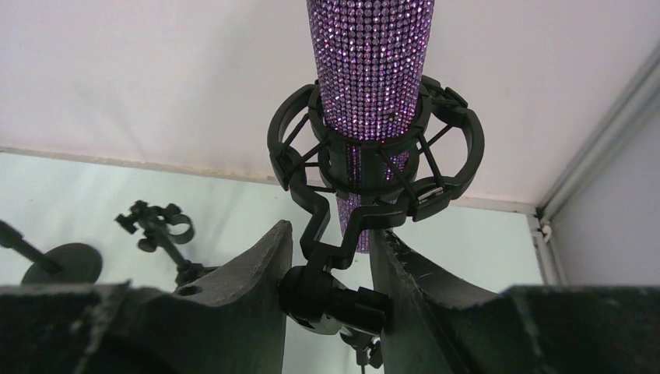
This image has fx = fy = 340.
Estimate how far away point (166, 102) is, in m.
0.56
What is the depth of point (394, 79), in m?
0.11
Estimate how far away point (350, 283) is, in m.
0.51
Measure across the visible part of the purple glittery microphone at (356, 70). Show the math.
Physical size ≈ 3.7 cm
Edges: (317, 70), (421, 70)
Apparent size = 421 - 317 = 104 px
